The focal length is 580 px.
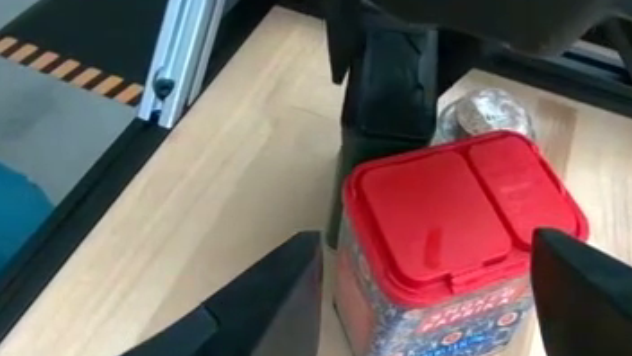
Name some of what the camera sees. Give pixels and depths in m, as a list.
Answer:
- red-topped box (455, 252): 0.156 m

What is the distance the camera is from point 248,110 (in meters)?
0.296

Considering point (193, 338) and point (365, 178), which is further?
point (365, 178)

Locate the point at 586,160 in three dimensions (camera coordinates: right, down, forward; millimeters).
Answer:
(136, -9, 280)

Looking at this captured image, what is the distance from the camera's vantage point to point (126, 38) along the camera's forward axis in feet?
5.188

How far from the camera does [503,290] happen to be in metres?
0.169

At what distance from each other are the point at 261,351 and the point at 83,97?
150.2cm

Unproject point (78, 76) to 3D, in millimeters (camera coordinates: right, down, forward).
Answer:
(-587, -255, 1492)

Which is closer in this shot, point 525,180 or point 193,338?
point 193,338

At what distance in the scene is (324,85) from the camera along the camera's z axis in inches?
12.09

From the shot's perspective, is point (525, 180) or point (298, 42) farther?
point (298, 42)

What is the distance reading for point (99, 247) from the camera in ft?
0.815

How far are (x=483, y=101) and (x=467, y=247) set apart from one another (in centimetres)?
8.1

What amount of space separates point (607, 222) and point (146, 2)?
1629mm

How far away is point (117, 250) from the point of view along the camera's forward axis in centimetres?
24.7

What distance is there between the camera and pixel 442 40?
20.9 cm

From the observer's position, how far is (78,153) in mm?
1343

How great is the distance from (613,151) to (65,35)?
157.9 cm
